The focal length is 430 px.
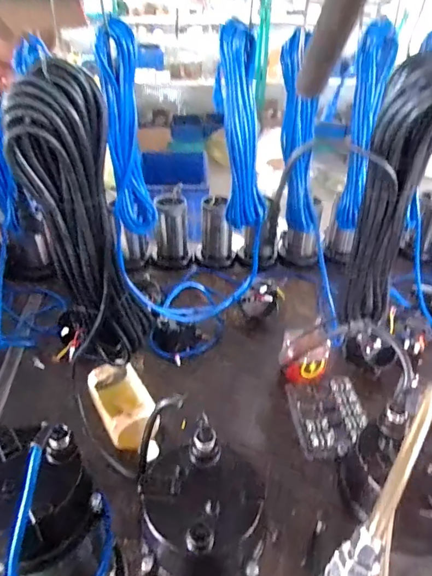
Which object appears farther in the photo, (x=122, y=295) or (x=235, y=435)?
(x=235, y=435)

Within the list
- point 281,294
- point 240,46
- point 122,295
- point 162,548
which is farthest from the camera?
point 281,294

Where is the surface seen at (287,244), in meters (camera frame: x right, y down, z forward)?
(0.218, -0.134, 1.315)

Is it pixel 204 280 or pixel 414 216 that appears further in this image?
pixel 204 280

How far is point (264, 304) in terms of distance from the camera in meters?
1.092

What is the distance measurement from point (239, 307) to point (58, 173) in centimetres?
73.9

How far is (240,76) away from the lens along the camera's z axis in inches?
27.95

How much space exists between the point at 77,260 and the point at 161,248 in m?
0.784

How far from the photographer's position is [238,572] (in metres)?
0.383

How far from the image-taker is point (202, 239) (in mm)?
1257

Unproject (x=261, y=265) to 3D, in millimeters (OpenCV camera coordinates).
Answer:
(138, -69, 1302)

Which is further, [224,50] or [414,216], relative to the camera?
[414,216]

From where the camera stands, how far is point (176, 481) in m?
0.407

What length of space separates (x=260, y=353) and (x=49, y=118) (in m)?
0.834

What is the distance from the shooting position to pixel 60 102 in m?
0.361

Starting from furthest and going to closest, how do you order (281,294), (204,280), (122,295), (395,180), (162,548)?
(204,280), (281,294), (122,295), (395,180), (162,548)

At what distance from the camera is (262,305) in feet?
3.586

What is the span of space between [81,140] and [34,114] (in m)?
0.044

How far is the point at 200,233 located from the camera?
124.8 cm

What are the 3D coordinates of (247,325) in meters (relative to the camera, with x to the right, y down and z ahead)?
(0.080, 0.095, 1.099)

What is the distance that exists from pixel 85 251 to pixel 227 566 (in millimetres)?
331

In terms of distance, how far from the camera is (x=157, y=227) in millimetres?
1219

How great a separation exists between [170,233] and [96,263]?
76.9 cm
